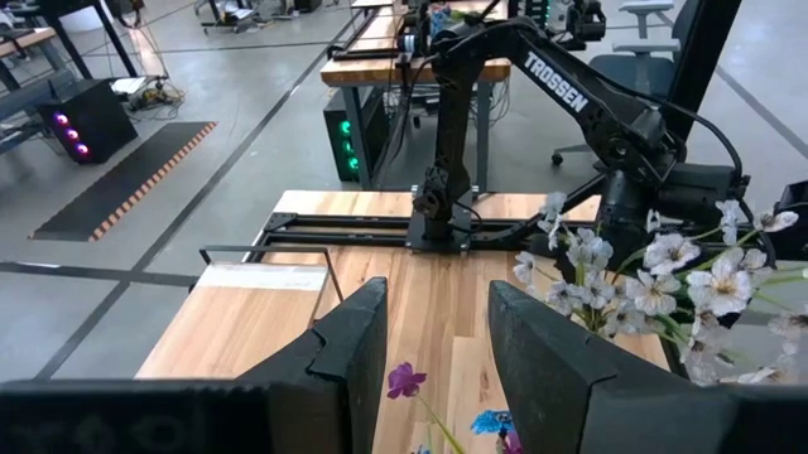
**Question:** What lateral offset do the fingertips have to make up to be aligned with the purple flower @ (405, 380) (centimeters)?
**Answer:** 1.2 cm to the left.

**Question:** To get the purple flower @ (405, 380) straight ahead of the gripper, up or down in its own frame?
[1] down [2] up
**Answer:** [1] down

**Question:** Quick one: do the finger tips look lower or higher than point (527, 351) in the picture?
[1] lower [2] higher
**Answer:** [2] higher

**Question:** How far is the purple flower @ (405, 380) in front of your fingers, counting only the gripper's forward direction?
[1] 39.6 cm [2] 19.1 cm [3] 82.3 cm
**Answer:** [2] 19.1 cm

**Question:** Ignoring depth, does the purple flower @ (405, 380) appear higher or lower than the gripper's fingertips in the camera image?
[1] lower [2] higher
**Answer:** [1] lower

